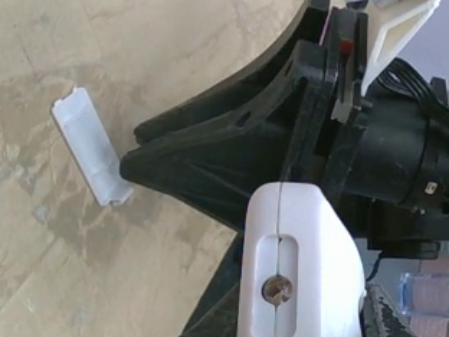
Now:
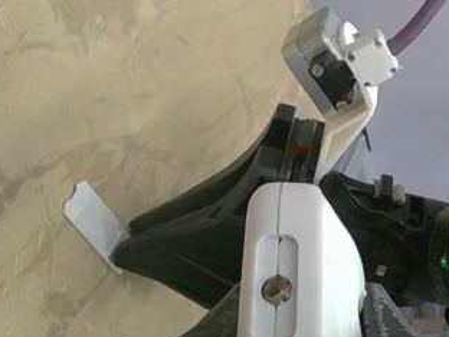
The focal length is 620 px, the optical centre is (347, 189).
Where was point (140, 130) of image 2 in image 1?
[98, 58]
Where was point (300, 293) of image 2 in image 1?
moved
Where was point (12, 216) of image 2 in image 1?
out of view
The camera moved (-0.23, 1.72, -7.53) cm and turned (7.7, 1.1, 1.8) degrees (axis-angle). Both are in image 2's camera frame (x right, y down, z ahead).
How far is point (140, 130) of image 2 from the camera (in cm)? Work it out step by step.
In image 1: (98, 58)
Lens distortion: small
With the camera's turn undone = (98, 58) rotated by (-7.7, -1.1, -1.8) degrees = (86, 150)
Parallax in x = 86 - 140 = -54 px
Pixels from centre = 86 - 347 = -261 px
Depth = (focal length * move right - pixels from centre * move ahead) / parallax = (620 * (-0.23) - (-261) * (-7.53)) / (-54) = (-142.6 - 1965.33) / (-54) = -2107.93 / (-54) = 39.0 cm
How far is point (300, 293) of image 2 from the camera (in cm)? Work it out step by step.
In image 1: it moved, so can't triangulate
Depth by eye: about 10.2 cm
